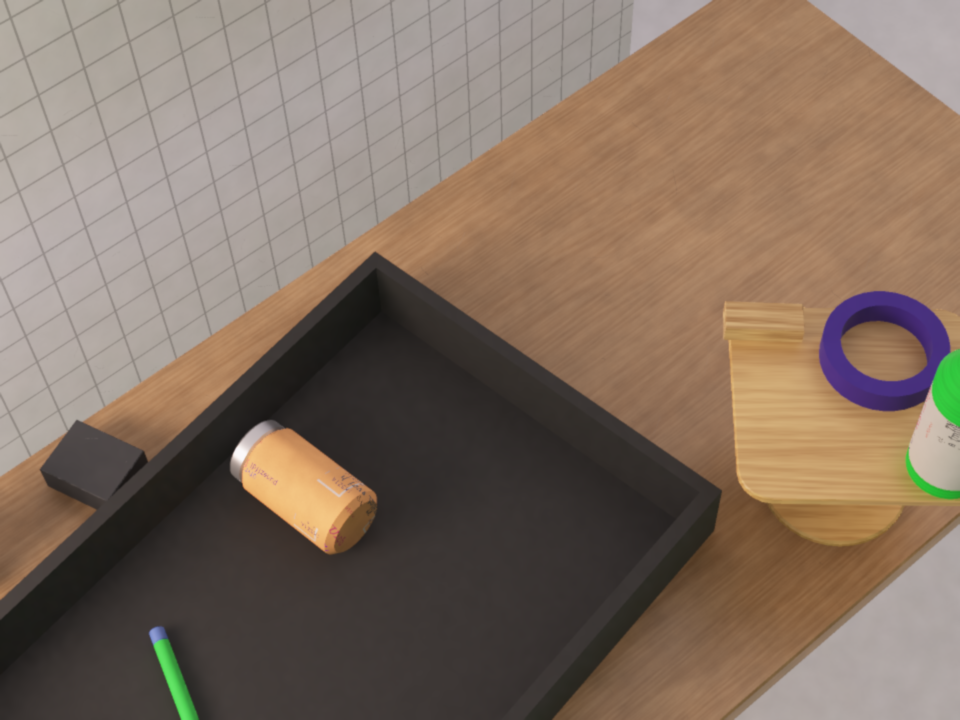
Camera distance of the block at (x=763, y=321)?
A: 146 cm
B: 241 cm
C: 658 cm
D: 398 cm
A
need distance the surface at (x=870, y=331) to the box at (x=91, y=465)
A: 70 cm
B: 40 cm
A
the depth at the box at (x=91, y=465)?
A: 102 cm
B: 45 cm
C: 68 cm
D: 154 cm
D
